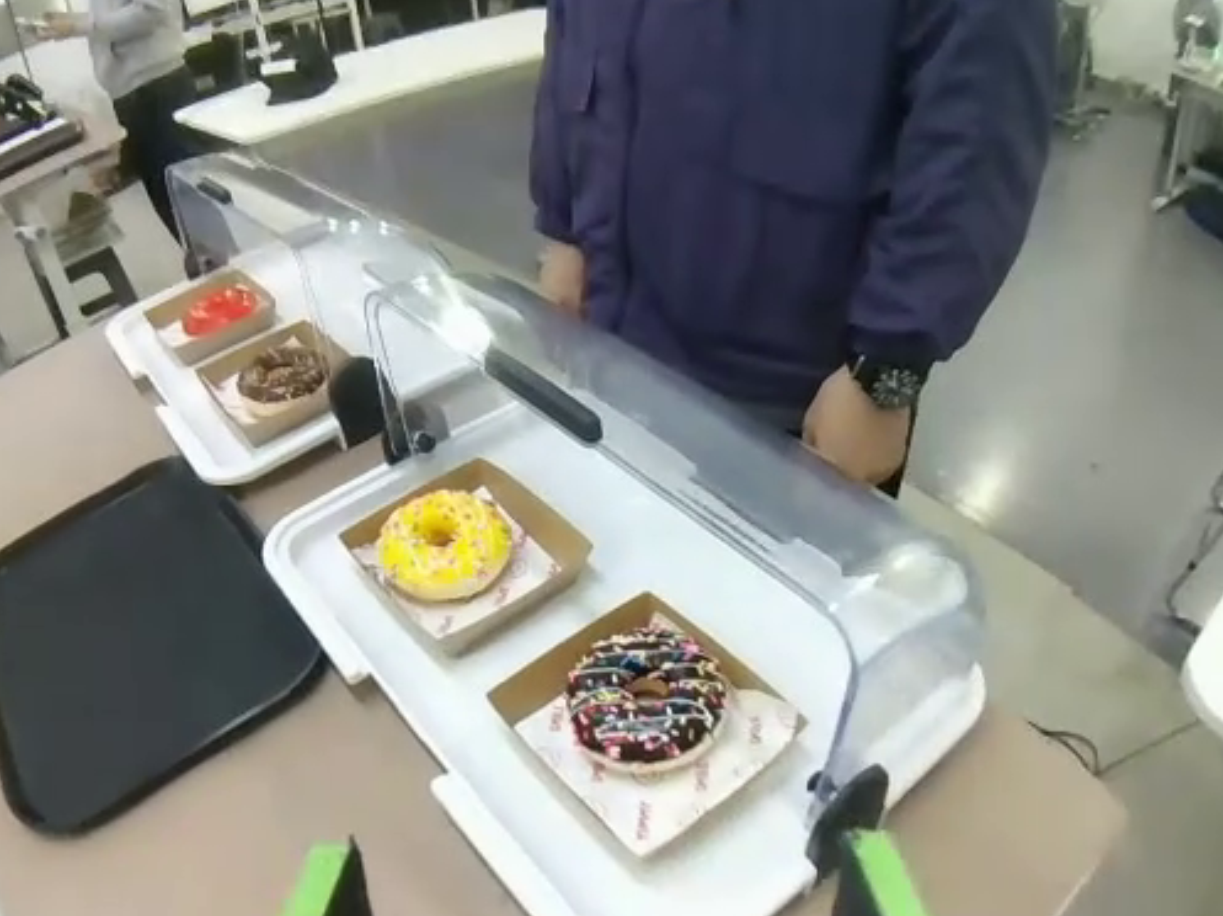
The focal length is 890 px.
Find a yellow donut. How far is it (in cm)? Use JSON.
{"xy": [444, 545], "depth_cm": 63.6}
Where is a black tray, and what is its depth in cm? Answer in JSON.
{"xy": [136, 638], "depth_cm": 62.7}
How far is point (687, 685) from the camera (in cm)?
50.1
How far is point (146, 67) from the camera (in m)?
1.928
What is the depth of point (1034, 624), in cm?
152.9
